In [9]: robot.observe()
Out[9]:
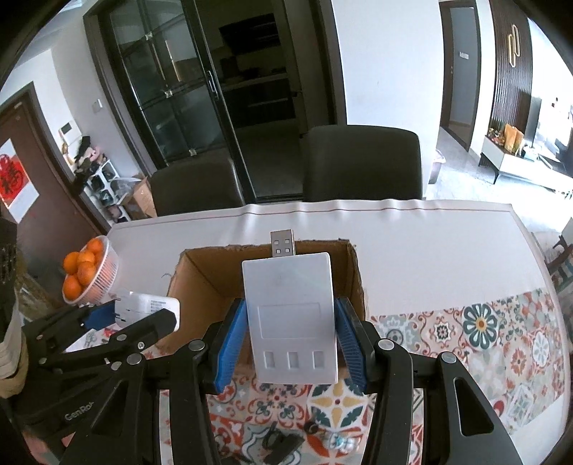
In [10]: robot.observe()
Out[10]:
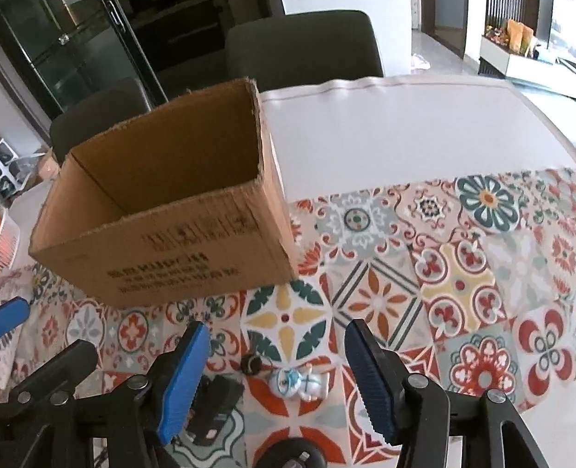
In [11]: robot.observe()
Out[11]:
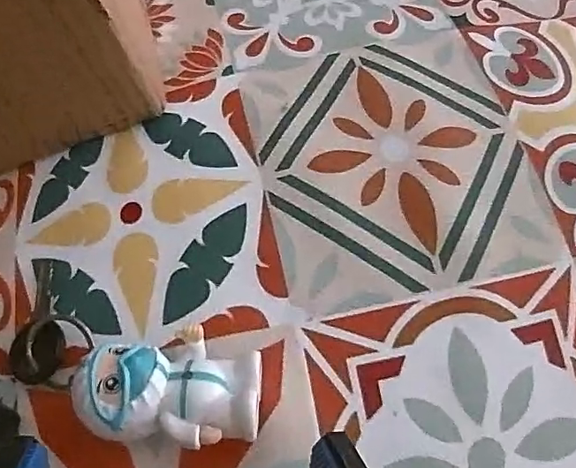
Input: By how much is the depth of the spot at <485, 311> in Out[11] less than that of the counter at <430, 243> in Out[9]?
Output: 25.4 cm.
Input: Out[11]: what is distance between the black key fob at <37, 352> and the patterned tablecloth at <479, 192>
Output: Roughly 15.0 cm.
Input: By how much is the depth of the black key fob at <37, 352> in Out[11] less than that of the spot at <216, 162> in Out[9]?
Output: 42.5 cm.
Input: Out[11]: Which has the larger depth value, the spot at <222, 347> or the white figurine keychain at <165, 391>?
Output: The spot at <222, 347>.
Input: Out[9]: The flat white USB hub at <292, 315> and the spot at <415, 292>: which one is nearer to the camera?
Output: The flat white USB hub at <292, 315>.
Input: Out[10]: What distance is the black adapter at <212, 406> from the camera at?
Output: Roughly 20.5 cm.
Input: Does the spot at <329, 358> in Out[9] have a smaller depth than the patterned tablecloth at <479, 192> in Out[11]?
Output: Yep.
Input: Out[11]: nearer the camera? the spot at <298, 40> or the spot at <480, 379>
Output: The spot at <480, 379>.
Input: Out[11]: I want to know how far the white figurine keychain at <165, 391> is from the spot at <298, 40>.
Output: Roughly 14.5 cm.
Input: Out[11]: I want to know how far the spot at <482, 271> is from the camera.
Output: Roughly 15.9 cm.
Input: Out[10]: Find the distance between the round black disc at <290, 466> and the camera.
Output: Roughly 16.8 cm.
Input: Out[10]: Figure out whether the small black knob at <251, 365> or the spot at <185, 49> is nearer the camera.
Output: The small black knob at <251, 365>.
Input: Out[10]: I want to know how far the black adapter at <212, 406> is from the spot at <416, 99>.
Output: Roughly 54.8 cm.
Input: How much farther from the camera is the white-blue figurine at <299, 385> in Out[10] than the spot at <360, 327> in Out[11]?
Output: 5.6 cm.
